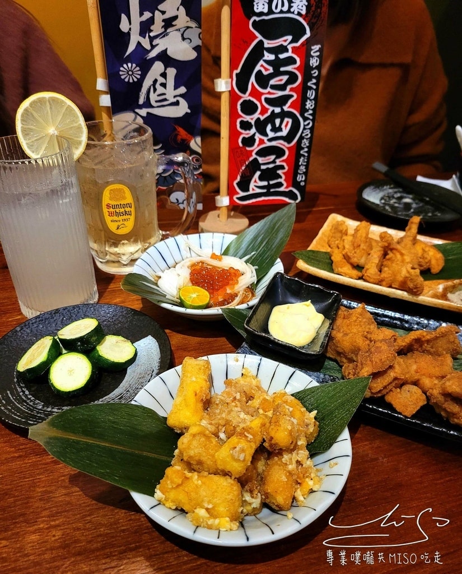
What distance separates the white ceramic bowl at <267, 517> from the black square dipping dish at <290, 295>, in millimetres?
236 mm

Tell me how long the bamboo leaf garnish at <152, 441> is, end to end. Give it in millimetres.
226 mm

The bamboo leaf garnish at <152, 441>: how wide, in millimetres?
58 mm

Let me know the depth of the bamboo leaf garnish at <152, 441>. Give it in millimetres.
389 mm

